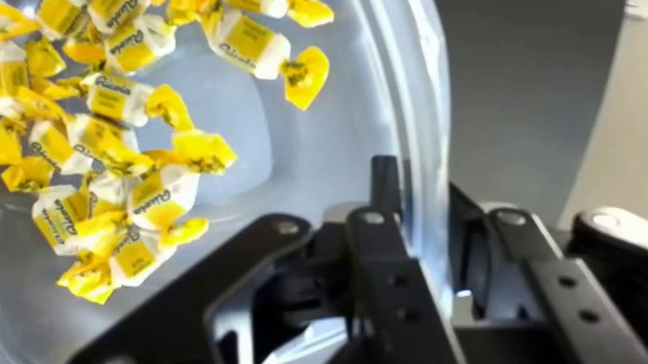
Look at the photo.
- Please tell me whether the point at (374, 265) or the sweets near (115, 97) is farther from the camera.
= sweets near (115, 97)
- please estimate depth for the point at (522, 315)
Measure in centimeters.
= 10.6
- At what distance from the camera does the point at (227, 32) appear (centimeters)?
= 19.3
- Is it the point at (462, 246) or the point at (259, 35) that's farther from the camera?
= point at (259, 35)
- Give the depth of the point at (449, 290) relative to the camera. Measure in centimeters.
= 15.1
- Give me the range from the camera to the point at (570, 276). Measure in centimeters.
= 10.2
